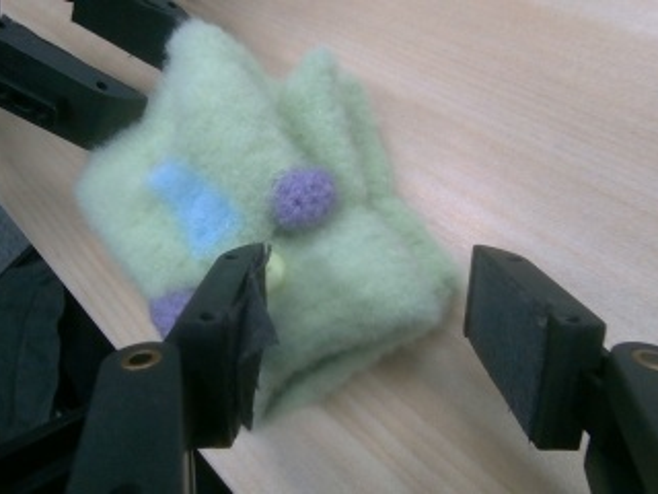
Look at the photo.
Q: Depth comparison between the surface at (529,355) and the surface at (519,200): which is farther? Tell me briefly.
A: Probably the surface at (519,200).
Q: Depth comparison between the surface at (605,233) and the surface at (354,23): which is farther? Tell me briefly.
A: Probably the surface at (354,23).
Q: Depth comparison between the surface at (478,332) and the surface at (638,186): which is farther? Tell me briefly.
A: Probably the surface at (638,186).
Q: Say the depth of the surface at (426,420). (Unit: millimetres) Tell me briefly.
A: About 121 mm.
